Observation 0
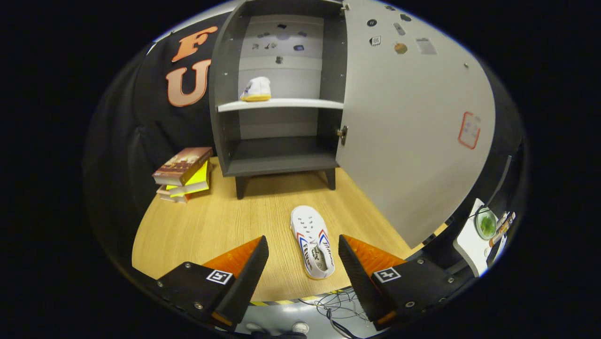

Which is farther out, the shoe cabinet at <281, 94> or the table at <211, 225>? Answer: the shoe cabinet
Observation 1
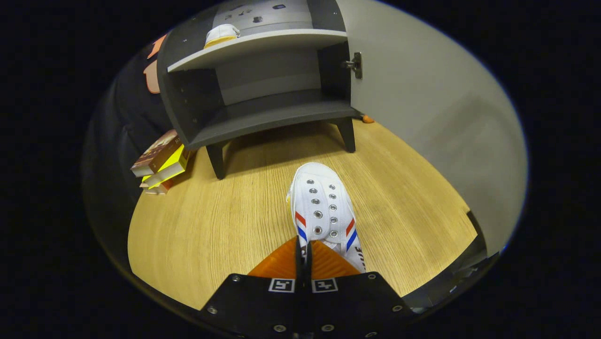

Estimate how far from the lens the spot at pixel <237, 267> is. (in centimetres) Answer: 17.9 cm
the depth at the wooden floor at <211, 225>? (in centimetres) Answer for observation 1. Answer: 23.3 cm
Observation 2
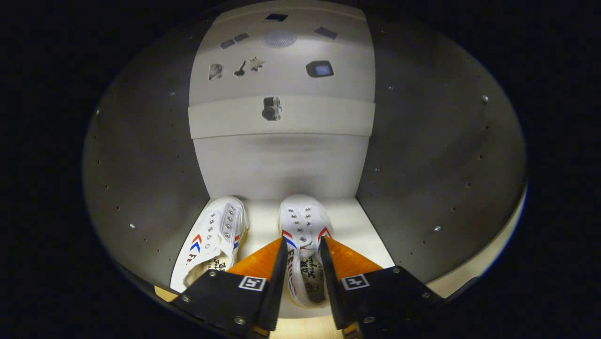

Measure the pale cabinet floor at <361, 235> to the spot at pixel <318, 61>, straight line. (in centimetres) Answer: 35.5 cm
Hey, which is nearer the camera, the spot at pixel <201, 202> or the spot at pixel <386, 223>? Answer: the spot at pixel <386, 223>
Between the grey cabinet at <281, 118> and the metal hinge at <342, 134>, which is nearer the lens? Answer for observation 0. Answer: the metal hinge
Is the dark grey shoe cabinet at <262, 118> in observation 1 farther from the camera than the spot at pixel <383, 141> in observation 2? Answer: yep
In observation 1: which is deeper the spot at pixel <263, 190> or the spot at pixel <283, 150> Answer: the spot at pixel <283, 150>
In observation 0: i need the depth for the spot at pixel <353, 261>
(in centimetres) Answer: 9.4 cm
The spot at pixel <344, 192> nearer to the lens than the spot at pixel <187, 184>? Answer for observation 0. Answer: nope
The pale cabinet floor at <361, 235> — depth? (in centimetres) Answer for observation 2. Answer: 23.9 cm
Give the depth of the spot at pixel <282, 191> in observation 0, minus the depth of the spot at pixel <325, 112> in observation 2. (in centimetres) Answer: 29.6 cm
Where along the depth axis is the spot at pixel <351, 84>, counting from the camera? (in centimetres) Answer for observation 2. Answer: 21.4 cm
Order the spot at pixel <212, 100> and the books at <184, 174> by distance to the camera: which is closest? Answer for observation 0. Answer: the spot at pixel <212, 100>
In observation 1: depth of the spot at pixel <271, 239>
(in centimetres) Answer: 21.8 cm
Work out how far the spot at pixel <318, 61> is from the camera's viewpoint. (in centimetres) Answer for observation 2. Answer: 19.2 cm
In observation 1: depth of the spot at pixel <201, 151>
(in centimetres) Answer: 42.6 cm
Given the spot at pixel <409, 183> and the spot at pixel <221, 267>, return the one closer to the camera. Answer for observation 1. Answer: the spot at pixel <221, 267>
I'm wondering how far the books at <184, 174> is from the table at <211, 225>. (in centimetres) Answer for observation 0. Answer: 22.3 cm
